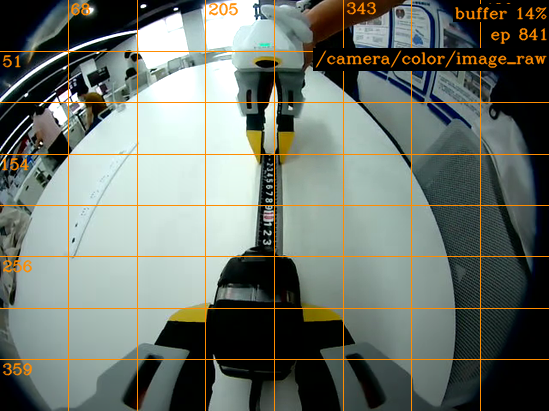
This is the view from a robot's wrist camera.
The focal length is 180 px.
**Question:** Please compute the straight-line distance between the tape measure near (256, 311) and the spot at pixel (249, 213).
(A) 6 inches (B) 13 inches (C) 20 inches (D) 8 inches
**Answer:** A

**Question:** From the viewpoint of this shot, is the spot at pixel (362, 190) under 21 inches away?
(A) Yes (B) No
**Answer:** A

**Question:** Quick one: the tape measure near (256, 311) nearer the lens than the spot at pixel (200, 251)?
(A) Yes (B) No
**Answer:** A

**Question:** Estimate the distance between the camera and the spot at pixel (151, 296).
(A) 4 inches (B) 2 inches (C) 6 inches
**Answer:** C

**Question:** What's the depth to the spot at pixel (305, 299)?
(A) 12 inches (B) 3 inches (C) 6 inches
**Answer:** C

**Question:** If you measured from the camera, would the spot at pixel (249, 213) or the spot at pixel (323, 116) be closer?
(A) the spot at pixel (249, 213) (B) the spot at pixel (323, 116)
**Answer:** A

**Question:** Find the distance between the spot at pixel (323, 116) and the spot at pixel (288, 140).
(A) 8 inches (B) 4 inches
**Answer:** A

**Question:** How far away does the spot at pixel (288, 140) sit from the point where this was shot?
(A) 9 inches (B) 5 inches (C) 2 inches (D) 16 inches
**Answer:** A

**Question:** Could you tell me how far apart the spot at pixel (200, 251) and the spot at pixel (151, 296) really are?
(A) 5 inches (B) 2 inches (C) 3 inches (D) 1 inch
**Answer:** C

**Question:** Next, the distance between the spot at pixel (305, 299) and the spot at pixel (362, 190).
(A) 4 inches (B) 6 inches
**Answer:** B

